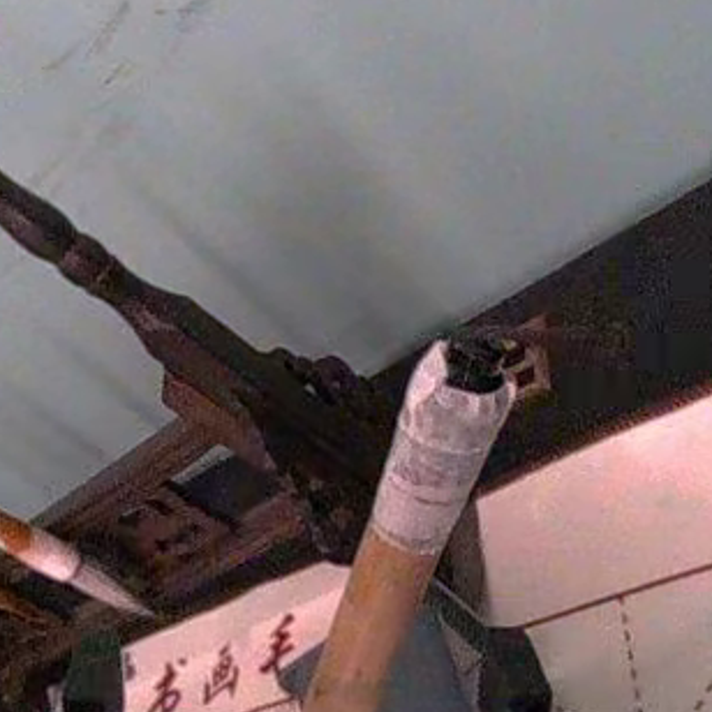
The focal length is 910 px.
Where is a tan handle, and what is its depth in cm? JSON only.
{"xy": [391, 576], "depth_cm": 14.9}
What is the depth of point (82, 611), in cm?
35.1
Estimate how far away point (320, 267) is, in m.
0.371
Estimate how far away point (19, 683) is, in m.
0.427
